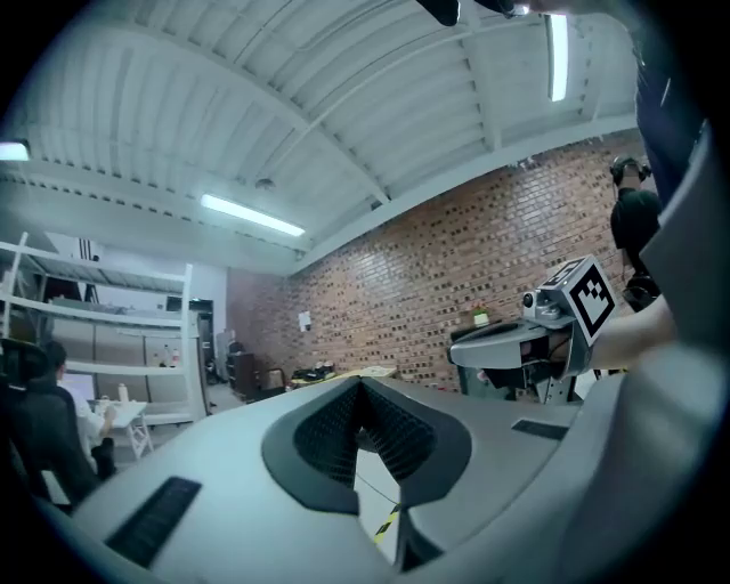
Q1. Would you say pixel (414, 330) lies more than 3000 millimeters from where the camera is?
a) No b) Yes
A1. a

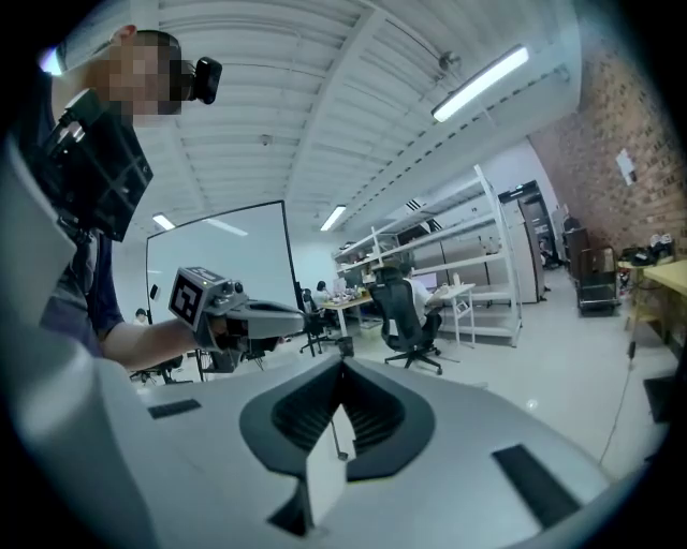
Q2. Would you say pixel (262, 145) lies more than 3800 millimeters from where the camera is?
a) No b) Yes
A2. a

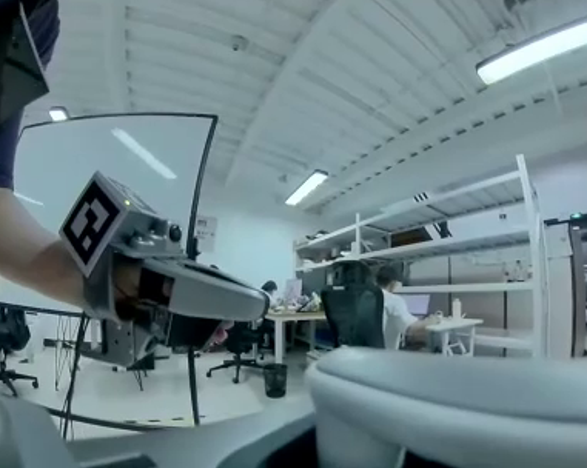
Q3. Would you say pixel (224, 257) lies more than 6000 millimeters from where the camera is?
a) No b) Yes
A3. a

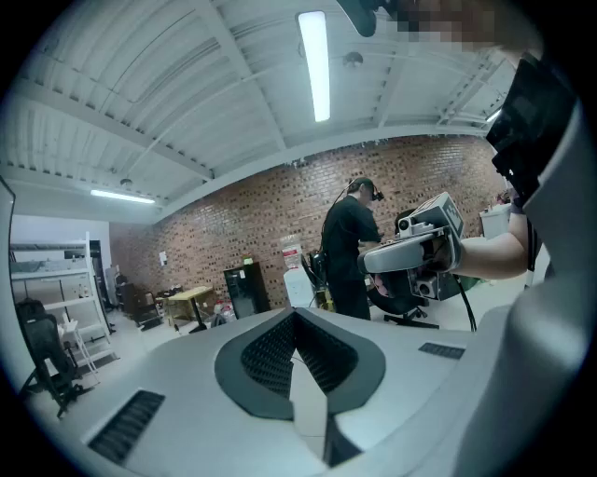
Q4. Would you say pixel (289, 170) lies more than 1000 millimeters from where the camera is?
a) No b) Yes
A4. b

